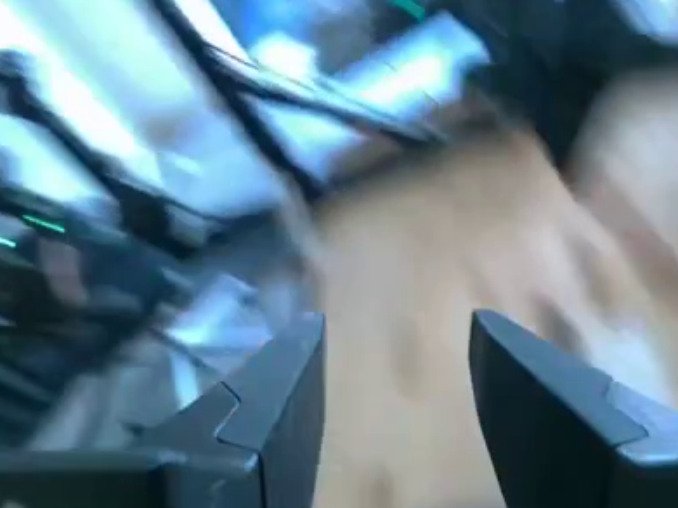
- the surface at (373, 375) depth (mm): 580
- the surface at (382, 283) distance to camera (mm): 654
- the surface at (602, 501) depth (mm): 61
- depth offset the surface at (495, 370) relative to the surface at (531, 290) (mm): -454
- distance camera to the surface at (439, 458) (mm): 490
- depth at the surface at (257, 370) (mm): 80
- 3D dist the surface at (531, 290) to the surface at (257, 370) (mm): 506
